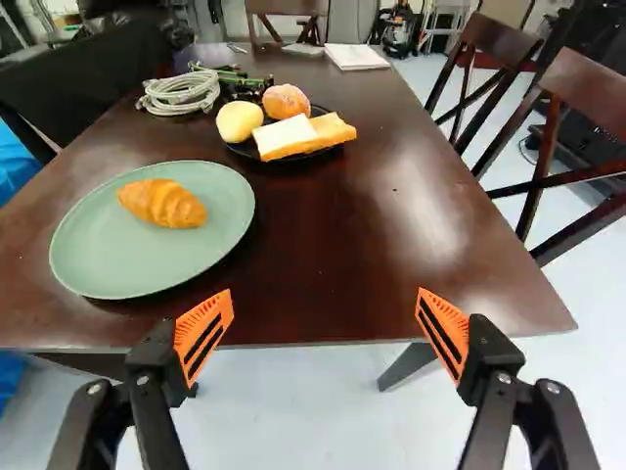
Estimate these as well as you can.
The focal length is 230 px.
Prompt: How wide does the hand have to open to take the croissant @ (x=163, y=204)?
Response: 6.7 cm

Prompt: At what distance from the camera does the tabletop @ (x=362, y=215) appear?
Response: 35.3 cm

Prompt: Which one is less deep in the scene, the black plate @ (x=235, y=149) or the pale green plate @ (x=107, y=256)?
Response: The pale green plate

